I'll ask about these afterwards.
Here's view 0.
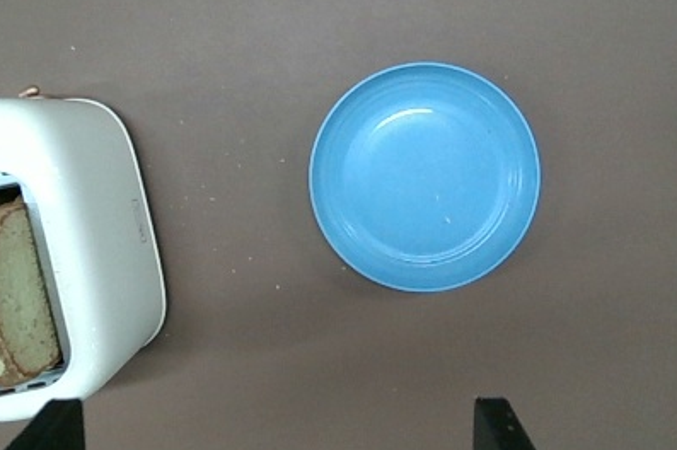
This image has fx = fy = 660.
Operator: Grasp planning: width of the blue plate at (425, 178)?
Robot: approximately 20.0 centimetres
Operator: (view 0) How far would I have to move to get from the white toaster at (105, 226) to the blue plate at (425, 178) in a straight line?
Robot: approximately 27.3 centimetres
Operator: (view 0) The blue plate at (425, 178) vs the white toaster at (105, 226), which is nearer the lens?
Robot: the white toaster
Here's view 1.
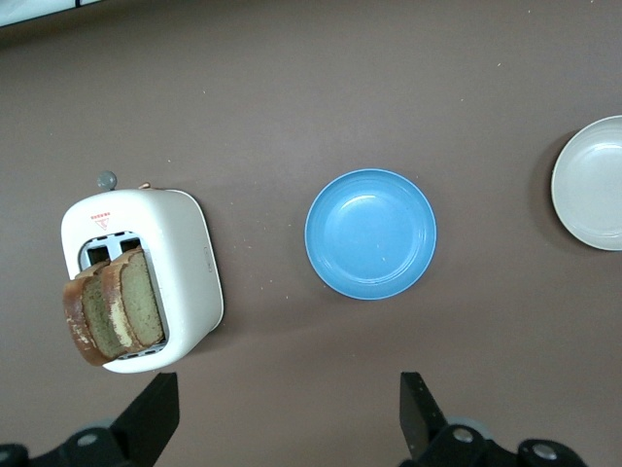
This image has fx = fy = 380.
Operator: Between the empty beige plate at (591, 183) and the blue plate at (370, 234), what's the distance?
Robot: approximately 34.4 centimetres
